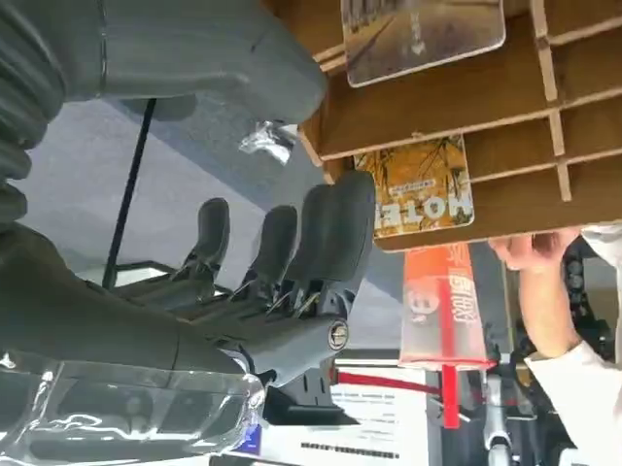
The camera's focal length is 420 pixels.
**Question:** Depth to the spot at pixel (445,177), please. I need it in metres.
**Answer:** The depth is 0.197 m.

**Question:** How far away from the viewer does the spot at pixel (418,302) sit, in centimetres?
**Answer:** Its depth is about 42.5 cm.

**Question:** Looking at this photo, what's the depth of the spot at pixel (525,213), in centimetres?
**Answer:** That's 20.3 cm.

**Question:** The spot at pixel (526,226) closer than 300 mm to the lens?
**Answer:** Yes.

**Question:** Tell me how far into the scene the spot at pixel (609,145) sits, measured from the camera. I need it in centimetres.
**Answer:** Its depth is about 17.0 cm.

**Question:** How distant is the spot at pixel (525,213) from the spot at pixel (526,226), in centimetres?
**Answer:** Straight line: 0.7 cm.

